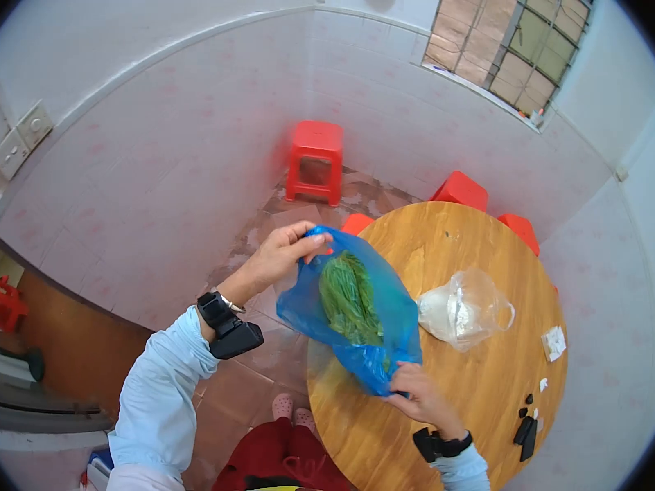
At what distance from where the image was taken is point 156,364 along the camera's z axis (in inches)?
8.89

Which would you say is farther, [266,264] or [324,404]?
[324,404]

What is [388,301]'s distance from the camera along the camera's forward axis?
444 millimetres

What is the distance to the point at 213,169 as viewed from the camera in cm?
100.9

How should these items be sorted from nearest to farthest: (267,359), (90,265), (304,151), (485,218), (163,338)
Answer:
(163,338) < (90,265) < (485,218) < (267,359) < (304,151)

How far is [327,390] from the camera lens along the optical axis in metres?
0.556

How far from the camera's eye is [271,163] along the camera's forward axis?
1.543 m

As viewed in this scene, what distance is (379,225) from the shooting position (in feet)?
2.767

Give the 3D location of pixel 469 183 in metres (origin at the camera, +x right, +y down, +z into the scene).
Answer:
(0.918, -0.397, 1.410)

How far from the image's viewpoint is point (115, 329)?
0.699m

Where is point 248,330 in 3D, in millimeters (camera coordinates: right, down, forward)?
(-95, 104, 284)

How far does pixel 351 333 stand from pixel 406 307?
0.149 m

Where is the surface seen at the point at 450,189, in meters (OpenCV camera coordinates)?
(0.720, -0.323, 1.325)

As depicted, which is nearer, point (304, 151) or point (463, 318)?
point (463, 318)

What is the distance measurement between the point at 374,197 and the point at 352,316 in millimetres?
1362

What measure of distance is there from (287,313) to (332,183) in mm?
1224

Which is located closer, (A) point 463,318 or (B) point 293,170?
(A) point 463,318

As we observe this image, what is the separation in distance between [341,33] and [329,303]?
1396 millimetres

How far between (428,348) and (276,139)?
4.486 ft

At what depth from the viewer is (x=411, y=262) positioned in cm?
77.5

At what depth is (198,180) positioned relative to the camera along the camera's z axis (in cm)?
94.4

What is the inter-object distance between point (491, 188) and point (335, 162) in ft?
3.564

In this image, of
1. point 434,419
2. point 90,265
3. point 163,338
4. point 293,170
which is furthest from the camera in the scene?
point 293,170
